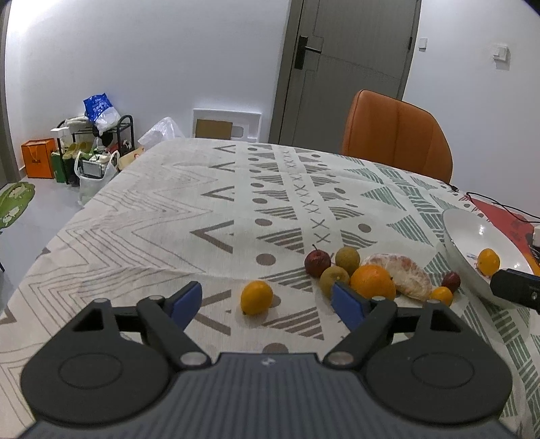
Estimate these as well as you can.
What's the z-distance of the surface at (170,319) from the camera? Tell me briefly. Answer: It's about 7.8 centimeters away.
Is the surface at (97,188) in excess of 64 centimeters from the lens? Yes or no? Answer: Yes
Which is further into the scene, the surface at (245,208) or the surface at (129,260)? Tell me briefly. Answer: The surface at (245,208) is the more distant one.
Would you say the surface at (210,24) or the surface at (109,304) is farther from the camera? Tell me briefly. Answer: The surface at (210,24) lies farther out.
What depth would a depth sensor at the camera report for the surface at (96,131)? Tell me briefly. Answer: It's 138.1 centimeters away.
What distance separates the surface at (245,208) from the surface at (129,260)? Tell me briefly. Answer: roughly 14.5 centimeters
